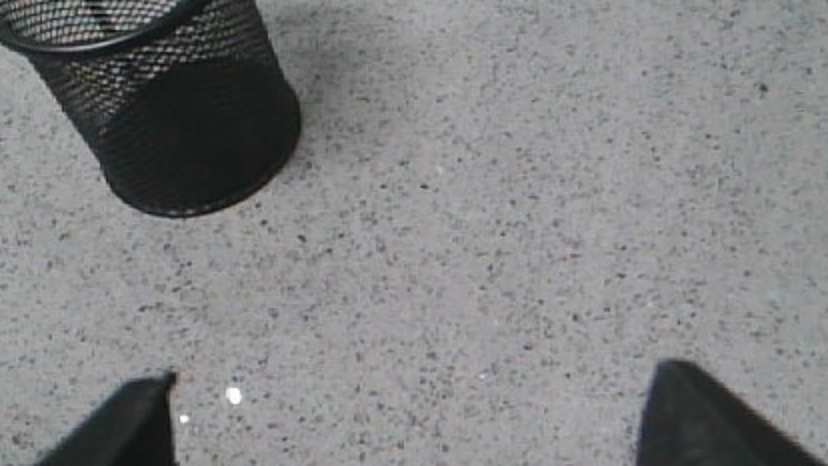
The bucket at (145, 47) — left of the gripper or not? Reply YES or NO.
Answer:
YES.
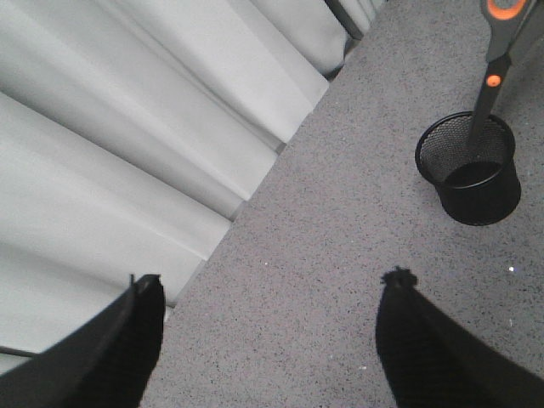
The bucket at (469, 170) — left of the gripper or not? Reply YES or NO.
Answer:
NO.
